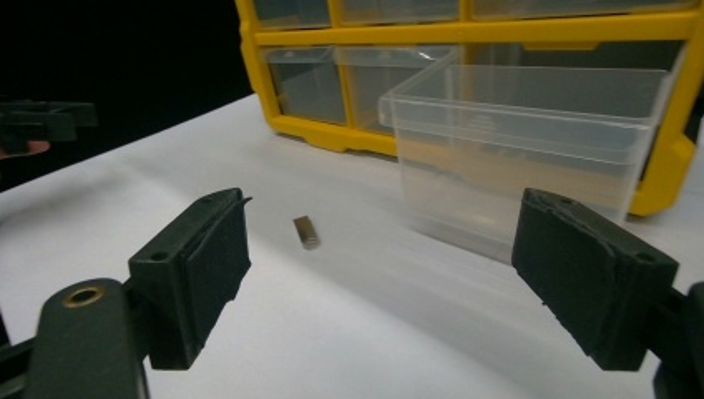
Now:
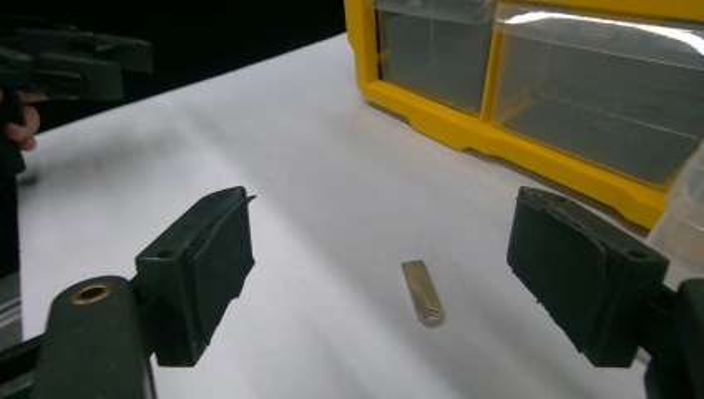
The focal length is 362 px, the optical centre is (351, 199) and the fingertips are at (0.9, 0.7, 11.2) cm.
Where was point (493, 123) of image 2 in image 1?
[358, 128]
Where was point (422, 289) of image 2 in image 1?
[304, 229]
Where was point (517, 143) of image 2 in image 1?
[373, 137]
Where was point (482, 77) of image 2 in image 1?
[341, 97]
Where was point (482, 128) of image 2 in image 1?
[351, 132]
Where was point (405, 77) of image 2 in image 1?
[301, 111]
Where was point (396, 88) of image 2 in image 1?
[293, 119]
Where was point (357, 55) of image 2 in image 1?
[262, 100]
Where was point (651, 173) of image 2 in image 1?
[442, 137]
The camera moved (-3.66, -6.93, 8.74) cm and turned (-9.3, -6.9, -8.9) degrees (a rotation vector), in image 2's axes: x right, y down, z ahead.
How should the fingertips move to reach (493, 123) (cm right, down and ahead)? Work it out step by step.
Match in image 1: (358, 128)
Lens distortion: small
Without the rotation = (358, 128) rotated by (9.3, 6.9, 8.9) degrees = (420, 69)
Parallax in x = 420 - 493 = -73 px
Pixels from centre = 420 - 351 = 69 px
Depth = (focal length * move right - pixels from centre * move ahead) / parallax = (362 * (-3.66) - 69 * 8.74) / (-73) = (-1324.92 - 603.06) / (-73) = -1927.98 / (-73) = 26.4 cm
Right of the camera = (x - centre x) * depth / focal length = (493 - 351) * 26.4 / 362 = 10.4 cm
Down from the camera = (y - centre y) * depth / focal length = (123 - 199) * 26.4 / 362 = -5.5 cm
From the fingertips = (right, down, depth) - fingertips = (10.4, -5.5, 26.4) - (0.9, 0.7, 11.2) = (9.5, -6.2, 15.2) cm
Is that point where the fingertips would close? no
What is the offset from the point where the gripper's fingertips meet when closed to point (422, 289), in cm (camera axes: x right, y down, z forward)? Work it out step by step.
Match in image 1: (304, 229)
Lens distortion: small
Without the rotation = (304, 229) rotated by (9.3, 6.9, 8.9) degrees = (348, 166)
Parallax in y = 166 - 289 = -123 px
Pixels from centre = 166 - 199 = -33 px
Depth = (focal length * move down - pixels from centre * move ahead) / parallax = (362 * (-6.93) - (-33) * 8.74) / (-123) = (-2508.66 - (-288.42)) / (-123) = -2220.24 / (-123) = 18.1 cm
Right of the camera = (x - centre x) * depth / focal length = (422 - 351) * 18.1 / 362 = 3.6 cm
Down from the camera = (y - centre y) * depth / focal length = (289 - 199) * 18.1 / 362 = 4.5 cm
From the fingertips = (right, down, depth) - fingertips = (3.6, 4.5, 18.1) - (0.9, 0.7, 11.2) = (2.7, 3.8, 6.9) cm
Is that point where the fingertips would close? no
